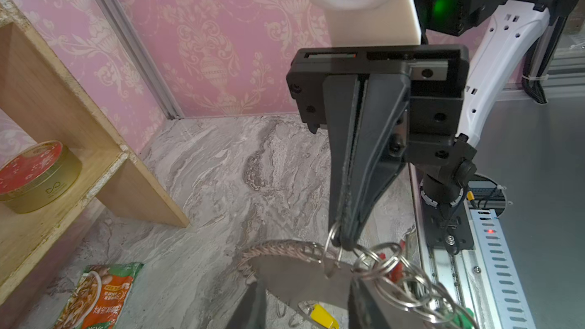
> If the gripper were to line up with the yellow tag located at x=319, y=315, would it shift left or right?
Right.
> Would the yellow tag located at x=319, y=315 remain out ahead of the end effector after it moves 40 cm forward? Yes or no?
No.
